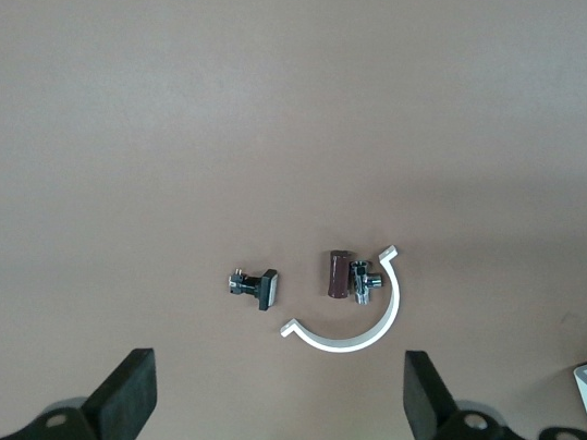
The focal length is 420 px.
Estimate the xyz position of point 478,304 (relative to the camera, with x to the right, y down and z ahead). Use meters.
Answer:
(0.262, 0.119, 0.589)

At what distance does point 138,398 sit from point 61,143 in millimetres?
538

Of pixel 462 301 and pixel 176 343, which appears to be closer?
pixel 462 301

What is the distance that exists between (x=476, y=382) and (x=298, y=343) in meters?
0.268

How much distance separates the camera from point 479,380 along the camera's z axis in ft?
2.007

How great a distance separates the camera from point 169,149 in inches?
22.54

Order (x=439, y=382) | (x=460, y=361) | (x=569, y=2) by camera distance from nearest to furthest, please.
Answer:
(x=439, y=382), (x=569, y=2), (x=460, y=361)

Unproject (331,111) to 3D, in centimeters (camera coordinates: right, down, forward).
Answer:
(5.0, -14.2, 54.9)

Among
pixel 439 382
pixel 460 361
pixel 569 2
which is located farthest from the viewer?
pixel 460 361

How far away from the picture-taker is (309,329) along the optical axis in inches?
24.10

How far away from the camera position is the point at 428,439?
119mm

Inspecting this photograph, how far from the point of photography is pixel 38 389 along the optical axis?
0.658 m

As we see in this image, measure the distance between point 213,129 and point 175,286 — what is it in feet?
0.759

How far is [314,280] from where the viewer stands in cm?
59.6

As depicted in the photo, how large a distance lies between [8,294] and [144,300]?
0.203 metres

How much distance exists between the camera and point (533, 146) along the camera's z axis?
0.541m

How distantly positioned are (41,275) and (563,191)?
2.425ft

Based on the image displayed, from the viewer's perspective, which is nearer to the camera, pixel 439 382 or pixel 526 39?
pixel 439 382

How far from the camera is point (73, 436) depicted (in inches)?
4.22

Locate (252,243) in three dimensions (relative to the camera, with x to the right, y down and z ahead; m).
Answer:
(-0.057, 0.032, 0.592)

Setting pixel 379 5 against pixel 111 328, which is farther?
pixel 111 328

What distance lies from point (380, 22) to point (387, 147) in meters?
0.157

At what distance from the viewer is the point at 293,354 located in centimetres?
62.2
